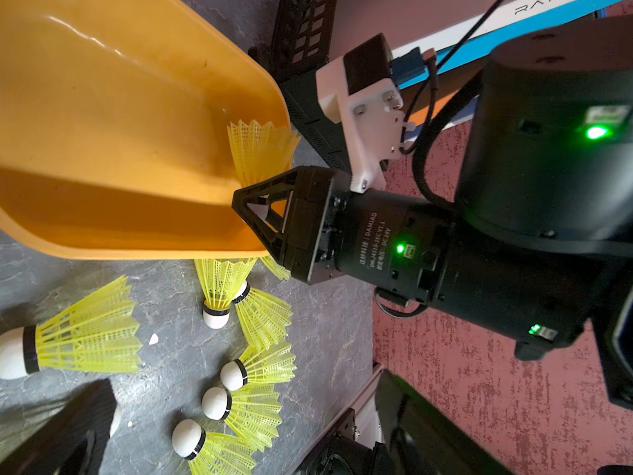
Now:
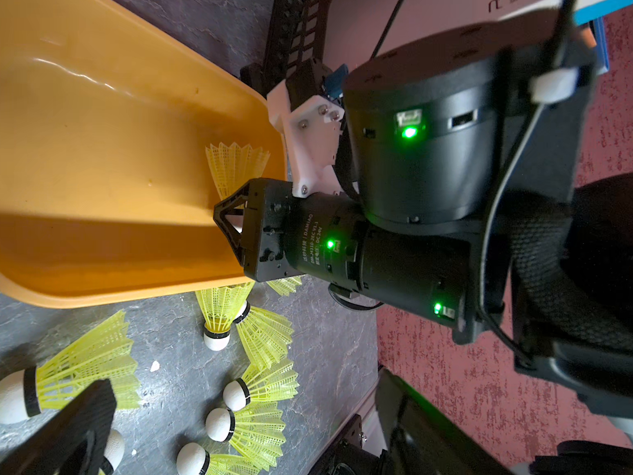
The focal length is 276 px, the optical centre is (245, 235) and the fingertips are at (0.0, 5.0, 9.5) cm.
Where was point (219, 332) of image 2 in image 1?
[219, 309]
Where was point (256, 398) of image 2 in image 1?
[253, 379]
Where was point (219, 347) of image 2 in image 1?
[218, 325]
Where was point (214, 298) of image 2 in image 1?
[215, 273]
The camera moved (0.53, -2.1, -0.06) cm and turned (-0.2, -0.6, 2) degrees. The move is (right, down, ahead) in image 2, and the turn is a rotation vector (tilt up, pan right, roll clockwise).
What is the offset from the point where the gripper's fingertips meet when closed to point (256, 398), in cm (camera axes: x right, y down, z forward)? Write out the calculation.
Match in image 1: (253, 379)
Lens distortion: small, but non-square pixels can throw off triangulation
Depth by eye ≈ 30.1 cm
Right of the camera ≈ 1.1 cm
Down from the camera ≈ 16.7 cm
From the fingertips = (right, down, depth) − fingertips = (1.1, 16.7, 30.1) − (0.0, 5.0, 9.5) = (1.1, 11.7, 20.6) cm
Would closing now pinch that exact spot? no
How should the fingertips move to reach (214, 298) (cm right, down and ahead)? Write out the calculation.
Match in image 1: (215, 273)
Lens distortion: small, but non-square pixels can throw off triangulation
Depth by eye ≈ 26.4 cm
Right of the camera ≈ -3.0 cm
Down from the camera ≈ 5.7 cm
From the fingertips = (right, down, depth) − fingertips = (-3.0, 5.7, 26.4) − (0.0, 5.0, 9.5) = (-3.0, 0.7, 16.9) cm
Would closing now pinch that exact spot? no
